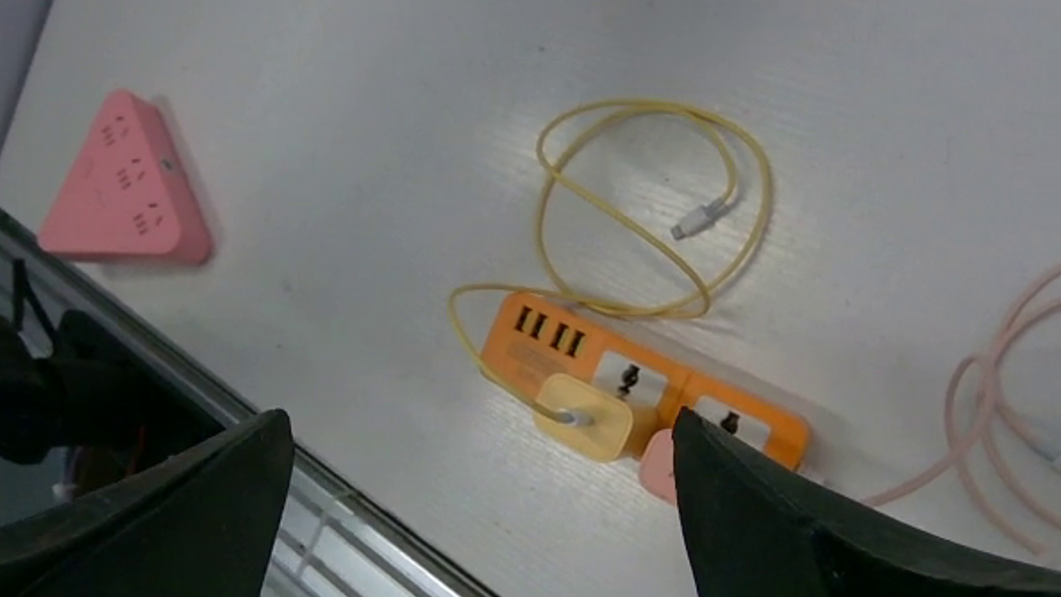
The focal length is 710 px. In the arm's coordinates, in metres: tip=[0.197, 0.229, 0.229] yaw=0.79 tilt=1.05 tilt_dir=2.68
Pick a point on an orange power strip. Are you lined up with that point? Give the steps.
Orange power strip: pixel (538, 340)
Spot straight below the gripper: (716, 417)
Error right in the image ~ -0.078 m
Error up in the image ~ 0.038 m
Image right, in the arm's axes = (cos(yaw), sin(yaw)) = (cos(0.79), sin(0.79)) = (0.704, 0.710)
Image up, in the arm's axes = (-sin(yaw), cos(yaw)) = (-0.710, 0.704)
Move = error right * image right + error up * image up = -0.078 * (0.704, 0.710) + 0.038 * (-0.710, 0.704) = (-0.082, -0.029) m
Goal = tip + move = (0.197, 0.229) + (-0.082, -0.029) = (0.115, 0.200) m
Length of the move = sqrt((-0.082)**2 + (-0.029)**2) = 0.087 m
Lined up (within 0.02 m)? 0.087 >= 0.02, so no
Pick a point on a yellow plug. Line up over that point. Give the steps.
Yellow plug: pixel (609, 429)
Spot straight below the gripper: (716, 417)
Error right in the image ~ -0.025 m
Error up in the image ~ -0.004 m
Image right, in the arm's axes = (cos(yaw), sin(yaw)) = (cos(0.79), sin(0.79)) = (0.704, 0.710)
Image up, in the arm's axes = (-sin(yaw), cos(yaw)) = (-0.710, 0.704)
Move = error right * image right + error up * image up = -0.025 * (0.704, 0.710) + (-0.004) * (-0.710, 0.704) = (-0.015, -0.021) m
Goal = tip + move = (0.197, 0.229) + (-0.015, -0.021) = (0.182, 0.208) m
Length of the move = sqrt((-0.015)**2 + (-0.021)**2) = 0.026 m
Lined up before moving (within 0.02 m)? 0.026 >= 0.02, so no
